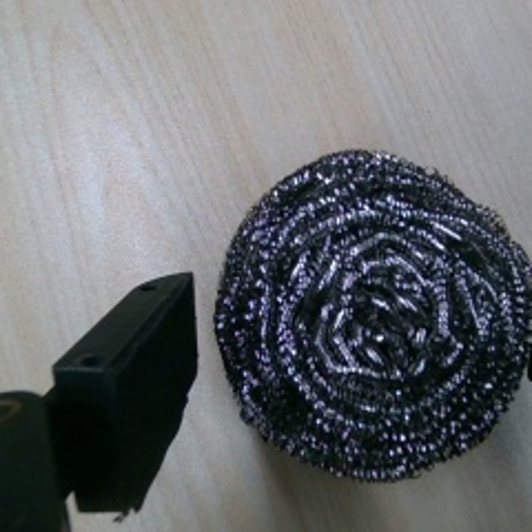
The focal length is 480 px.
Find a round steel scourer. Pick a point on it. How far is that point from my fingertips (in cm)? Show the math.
Where the fingertips would meet: at (354, 293), depth ≈ 11.2 cm
Round steel scourer: at (377, 300), depth ≈ 8.2 cm
Forward = object depth − fingertip depth = 8.2 − 11.2 = -3.0 cm
Right of the fingertips ≈ 0.2 cm
Down from the fingertips ≈ -0.1 cm
Total distance = √(forward² + right² + down²) = √((-3.0)² + 0.2² + (-0.1)²) = 3.0 cm
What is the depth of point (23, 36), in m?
0.127
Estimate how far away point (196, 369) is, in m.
0.094
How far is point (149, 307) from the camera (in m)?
0.079
